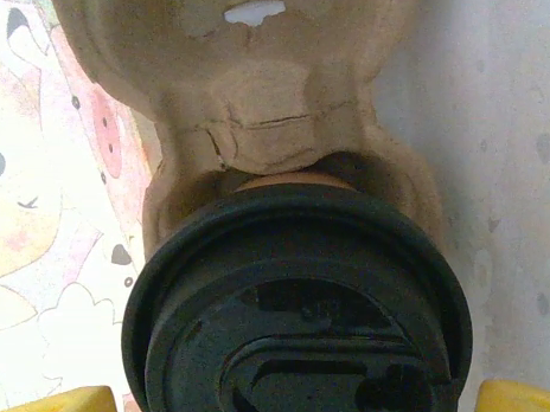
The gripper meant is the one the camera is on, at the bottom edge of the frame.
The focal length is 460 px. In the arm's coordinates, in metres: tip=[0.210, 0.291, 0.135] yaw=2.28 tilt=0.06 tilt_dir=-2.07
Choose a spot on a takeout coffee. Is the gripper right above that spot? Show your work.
Takeout coffee: at (296, 343)
Going straight down, the gripper lands at: (297, 375)
Error right in the picture: about -0.001 m
Error up in the picture: about 0.008 m
Picture right, in the arm's axes = (cos(yaw), sin(yaw)) = (cos(2.28), sin(2.28)) = (-0.651, 0.759)
Picture up, in the arm's axes = (-sin(yaw), cos(yaw)) = (-0.759, -0.651)
Move = error right * picture right + error up * picture up = -0.001 * (-0.651, 0.759) + 0.008 * (-0.759, -0.651) = (-0.005, -0.006) m
New position = tip + move = (0.210, 0.291) + (-0.005, -0.006) = (0.205, 0.285) m
Length of the move = sqrt((-0.005)^2 + (-0.006)^2) = 0.008 m
Lined up (within 0.02 m)? 0.008 < 0.02, so yes
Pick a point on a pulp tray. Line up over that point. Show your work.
Pulp tray: at (266, 90)
Going straight down, the gripper lands at: (297, 375)
Error right in the picture: about -0.009 m
Error up in the picture: about 0.055 m
Picture right, in the arm's axes = (cos(yaw), sin(yaw)) = (cos(2.28), sin(2.28)) = (-0.651, 0.759)
Picture up, in the arm's axes = (-sin(yaw), cos(yaw)) = (-0.759, -0.651)
Move = error right * picture right + error up * picture up = -0.009 * (-0.651, 0.759) + 0.055 * (-0.759, -0.651) = (-0.036, -0.043) m
New position = tip + move = (0.210, 0.291) + (-0.036, -0.043) = (0.174, 0.248) m
Length of the move = sqrt((-0.036)^2 + (-0.043)^2) = 0.056 m
Lined up to begin with (within 0.02 m)? 0.056 >= 0.02, so no
